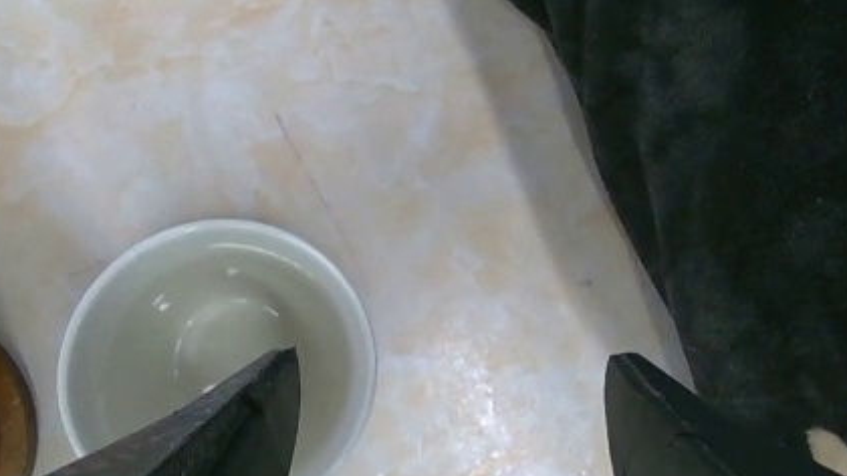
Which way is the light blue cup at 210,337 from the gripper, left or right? left
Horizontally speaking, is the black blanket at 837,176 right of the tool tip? Yes
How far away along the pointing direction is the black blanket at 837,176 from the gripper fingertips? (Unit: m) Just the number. 0.072
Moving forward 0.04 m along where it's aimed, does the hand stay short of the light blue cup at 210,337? Yes
